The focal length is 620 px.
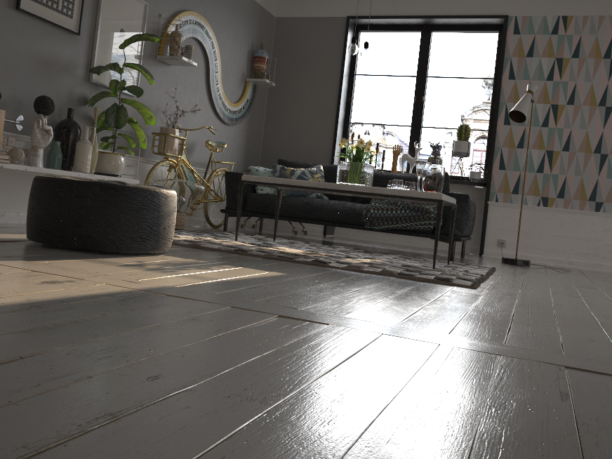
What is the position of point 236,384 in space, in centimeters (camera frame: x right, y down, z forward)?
(-13, 28, 114)

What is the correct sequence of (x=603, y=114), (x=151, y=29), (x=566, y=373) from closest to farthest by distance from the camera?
(x=566, y=373) → (x=151, y=29) → (x=603, y=114)

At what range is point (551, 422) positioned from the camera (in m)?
1.10

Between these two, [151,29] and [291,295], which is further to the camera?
[151,29]

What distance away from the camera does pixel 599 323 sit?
246 cm

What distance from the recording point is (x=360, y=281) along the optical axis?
3011mm

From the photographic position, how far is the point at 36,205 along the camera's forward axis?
2.96 meters

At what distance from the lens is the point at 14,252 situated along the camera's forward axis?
264 centimetres

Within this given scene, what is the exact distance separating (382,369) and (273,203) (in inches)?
174

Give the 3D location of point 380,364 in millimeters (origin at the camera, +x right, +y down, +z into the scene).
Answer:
(167, 300, 1402)

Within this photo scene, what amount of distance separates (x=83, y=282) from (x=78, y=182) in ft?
3.21

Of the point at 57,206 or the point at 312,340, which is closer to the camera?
the point at 312,340

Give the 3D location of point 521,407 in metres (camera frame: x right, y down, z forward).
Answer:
(0.40, 0.33, 1.17)

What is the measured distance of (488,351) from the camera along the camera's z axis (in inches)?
65.4

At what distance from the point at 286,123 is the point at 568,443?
676cm

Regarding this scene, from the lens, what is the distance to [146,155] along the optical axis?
5477 mm

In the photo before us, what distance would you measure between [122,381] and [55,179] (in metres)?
2.10

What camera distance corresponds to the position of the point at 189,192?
5136 millimetres

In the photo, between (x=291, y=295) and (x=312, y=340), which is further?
(x=291, y=295)

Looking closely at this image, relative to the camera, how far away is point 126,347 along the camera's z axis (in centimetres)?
130

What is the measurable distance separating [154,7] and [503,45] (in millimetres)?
3687

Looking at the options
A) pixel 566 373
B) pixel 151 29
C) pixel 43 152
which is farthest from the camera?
pixel 151 29

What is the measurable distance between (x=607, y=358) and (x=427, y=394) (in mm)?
821
